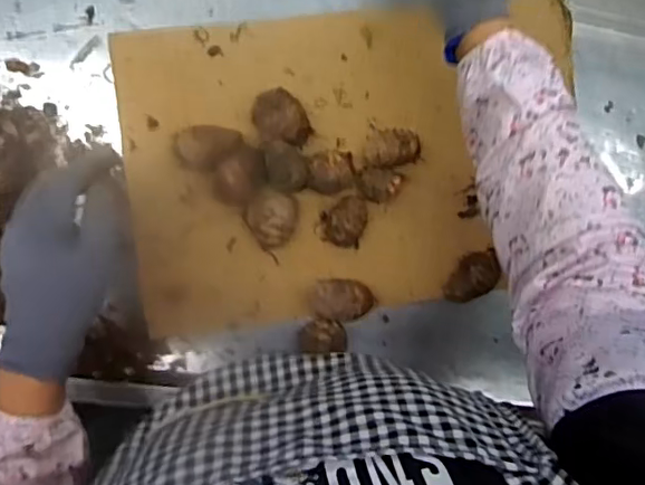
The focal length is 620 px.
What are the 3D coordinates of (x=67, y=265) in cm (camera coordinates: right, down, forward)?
(-16.8, 1.5, 40.7)

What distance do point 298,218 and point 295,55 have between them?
0.146 m

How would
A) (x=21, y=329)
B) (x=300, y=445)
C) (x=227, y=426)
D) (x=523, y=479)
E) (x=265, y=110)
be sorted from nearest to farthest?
(x=523, y=479) < (x=300, y=445) < (x=227, y=426) < (x=21, y=329) < (x=265, y=110)

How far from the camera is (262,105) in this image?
20.62 inches

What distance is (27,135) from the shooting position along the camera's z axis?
527mm

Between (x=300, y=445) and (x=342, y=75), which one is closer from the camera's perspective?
(x=300, y=445)

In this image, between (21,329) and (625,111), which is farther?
(625,111)

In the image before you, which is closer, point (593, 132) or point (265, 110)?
point (265, 110)

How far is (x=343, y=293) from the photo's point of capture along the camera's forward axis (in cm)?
54.2

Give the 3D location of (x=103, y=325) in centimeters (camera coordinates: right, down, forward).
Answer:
(-19.5, 7.4, 55.1)

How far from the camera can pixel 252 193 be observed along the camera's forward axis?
21.12 inches

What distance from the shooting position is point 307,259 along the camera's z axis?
0.572 m

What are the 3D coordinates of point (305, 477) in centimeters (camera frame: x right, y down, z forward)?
(-0.9, 11.6, 30.5)

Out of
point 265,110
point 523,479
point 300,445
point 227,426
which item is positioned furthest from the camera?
point 265,110

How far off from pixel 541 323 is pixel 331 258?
226 mm

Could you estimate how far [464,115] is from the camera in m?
0.464

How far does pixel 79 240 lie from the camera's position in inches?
16.16

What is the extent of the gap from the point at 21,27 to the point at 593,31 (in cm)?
51.2

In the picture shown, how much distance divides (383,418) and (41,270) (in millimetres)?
242

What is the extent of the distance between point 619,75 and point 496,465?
0.445m

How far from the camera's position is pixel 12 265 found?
411 millimetres

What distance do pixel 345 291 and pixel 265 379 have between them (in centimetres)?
14.0

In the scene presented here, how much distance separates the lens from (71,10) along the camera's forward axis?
0.532 meters
